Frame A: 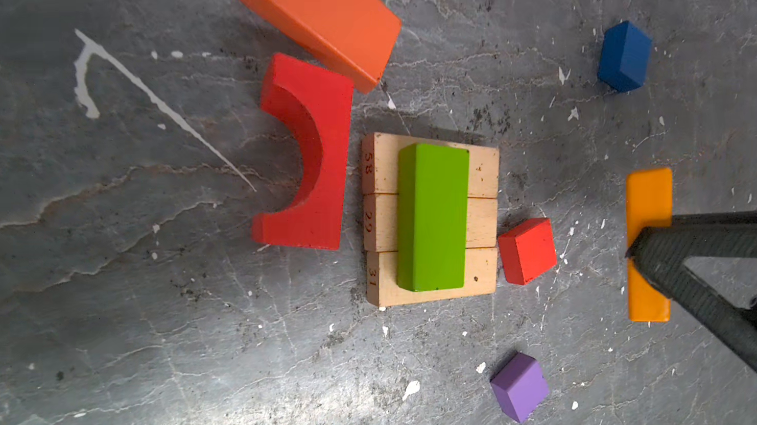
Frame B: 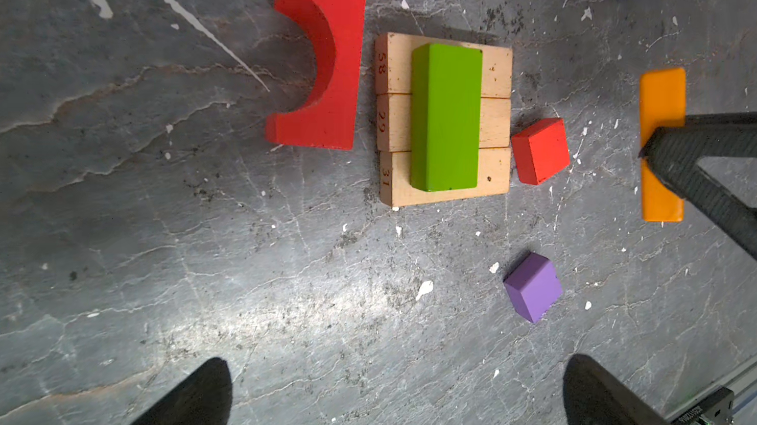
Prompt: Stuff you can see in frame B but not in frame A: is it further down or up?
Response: down

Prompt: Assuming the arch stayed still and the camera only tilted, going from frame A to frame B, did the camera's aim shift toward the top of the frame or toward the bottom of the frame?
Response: toward the bottom of the frame

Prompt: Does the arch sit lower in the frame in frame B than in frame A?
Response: no

